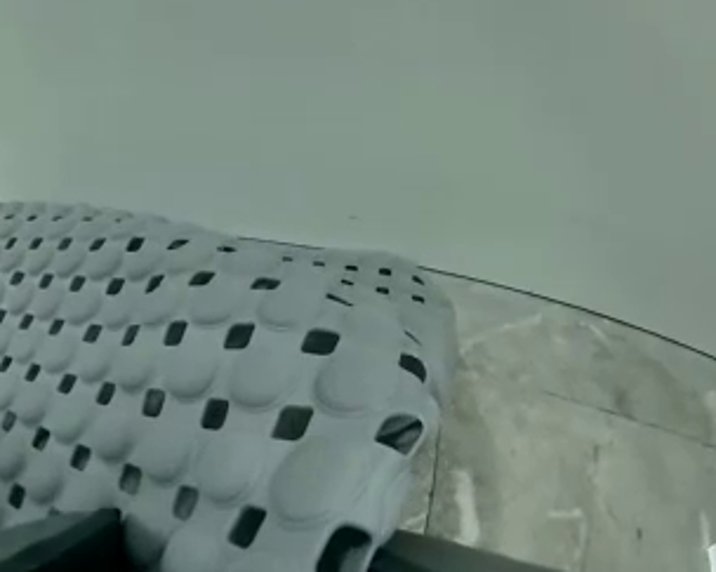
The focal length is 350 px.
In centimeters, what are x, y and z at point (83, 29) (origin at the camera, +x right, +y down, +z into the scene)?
(-22.4, -25.9, 23.4)

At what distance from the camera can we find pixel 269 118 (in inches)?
10.99

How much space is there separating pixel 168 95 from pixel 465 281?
0.30m

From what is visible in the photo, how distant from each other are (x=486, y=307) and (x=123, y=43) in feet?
1.26

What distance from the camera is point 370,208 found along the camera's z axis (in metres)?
0.31

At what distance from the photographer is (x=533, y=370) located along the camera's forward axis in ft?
0.85

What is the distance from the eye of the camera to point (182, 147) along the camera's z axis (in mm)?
292

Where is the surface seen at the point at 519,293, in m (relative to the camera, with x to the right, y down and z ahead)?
(0.144, 0.004, 0.332)

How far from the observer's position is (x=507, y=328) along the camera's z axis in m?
0.29

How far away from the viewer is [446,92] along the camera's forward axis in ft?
0.86

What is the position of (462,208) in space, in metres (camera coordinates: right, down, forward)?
(0.085, -0.062, 0.302)

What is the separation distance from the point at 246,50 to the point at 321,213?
5.77 inches

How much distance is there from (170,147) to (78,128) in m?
0.12

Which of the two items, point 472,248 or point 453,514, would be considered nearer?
point 453,514

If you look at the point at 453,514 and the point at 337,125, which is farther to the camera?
the point at 337,125

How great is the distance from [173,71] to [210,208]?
0.424ft

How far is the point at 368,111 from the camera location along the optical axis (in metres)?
0.27

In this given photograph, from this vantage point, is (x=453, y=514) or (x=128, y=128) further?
(x=128, y=128)

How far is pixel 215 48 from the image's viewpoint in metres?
0.25

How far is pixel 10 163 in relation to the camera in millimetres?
302

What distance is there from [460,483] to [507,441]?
0.04m
